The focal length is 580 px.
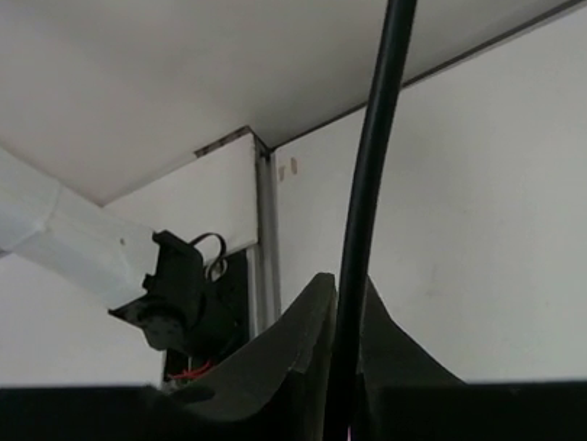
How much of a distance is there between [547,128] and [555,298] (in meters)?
0.187

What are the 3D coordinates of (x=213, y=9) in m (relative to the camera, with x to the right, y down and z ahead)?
(-0.092, -0.247, 0.680)

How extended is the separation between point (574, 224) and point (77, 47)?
0.586 m

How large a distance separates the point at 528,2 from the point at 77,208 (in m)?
0.588

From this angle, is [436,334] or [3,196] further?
[436,334]

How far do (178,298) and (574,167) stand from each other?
1.261ft

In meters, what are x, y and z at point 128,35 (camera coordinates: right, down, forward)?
(-0.193, -0.218, 0.697)

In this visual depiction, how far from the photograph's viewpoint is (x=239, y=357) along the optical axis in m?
0.092

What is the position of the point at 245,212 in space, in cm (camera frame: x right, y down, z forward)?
(-5.7, -1.0, 71.9)

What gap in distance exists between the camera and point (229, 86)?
0.766 m

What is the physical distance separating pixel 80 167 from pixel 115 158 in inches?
1.98

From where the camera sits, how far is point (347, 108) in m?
0.809

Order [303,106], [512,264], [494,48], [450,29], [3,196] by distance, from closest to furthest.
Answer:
[3,196], [512,264], [494,48], [450,29], [303,106]

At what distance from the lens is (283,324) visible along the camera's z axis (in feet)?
0.348

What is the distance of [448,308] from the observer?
19.93 inches

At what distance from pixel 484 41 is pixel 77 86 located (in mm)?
529

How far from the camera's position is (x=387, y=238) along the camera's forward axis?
0.586 metres

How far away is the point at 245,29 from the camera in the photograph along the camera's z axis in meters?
0.703

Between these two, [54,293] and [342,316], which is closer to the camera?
[342,316]

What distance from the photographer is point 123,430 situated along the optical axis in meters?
0.034

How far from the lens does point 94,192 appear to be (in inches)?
34.66

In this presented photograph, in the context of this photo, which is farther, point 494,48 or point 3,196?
point 494,48

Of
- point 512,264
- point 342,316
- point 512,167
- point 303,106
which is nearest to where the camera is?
point 342,316
